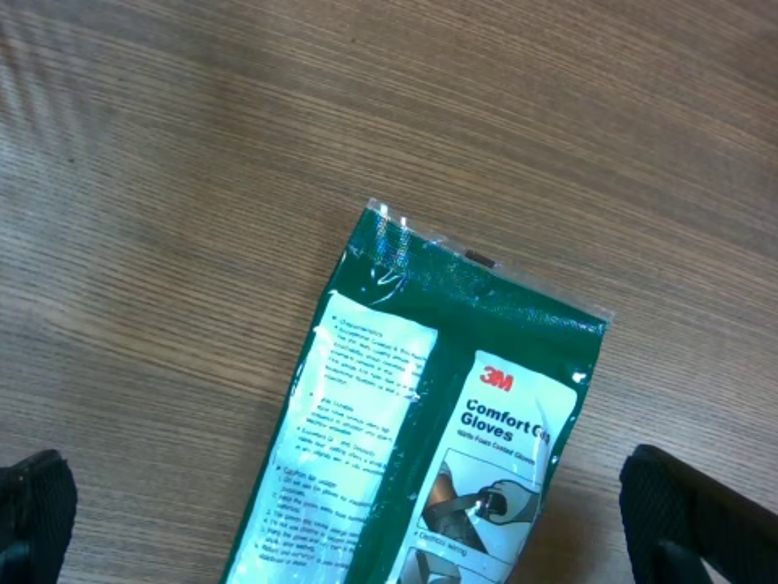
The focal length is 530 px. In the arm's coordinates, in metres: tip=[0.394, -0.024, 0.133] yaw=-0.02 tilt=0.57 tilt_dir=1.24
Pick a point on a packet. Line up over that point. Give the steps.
Packet: pixel (438, 388)
Spot straight below the gripper: (284, 397)
Error right in the picture: about 0.068 m
Error up in the picture: about 0.003 m
Picture right, in the arm's axes = (cos(yaw), sin(yaw)) = (cos(-0.02), sin(-0.02)) = (1.000, -0.020)
Picture up, in the arm's axes = (-sin(yaw), cos(yaw)) = (0.020, 1.000)
Move = error right * picture right + error up * picture up = 0.068 * (1.000, -0.020) + 0.003 * (0.020, 1.000) = (0.068, 0.002) m
Goal = tip + move = (0.394, -0.024) + (0.068, 0.002) = (0.462, -0.022) m
Distance to move = sqrt(0.068^2 + 0.002^2) = 0.068 m
Lined up to begin with (within 0.02 m)? 0.068 >= 0.02, so no
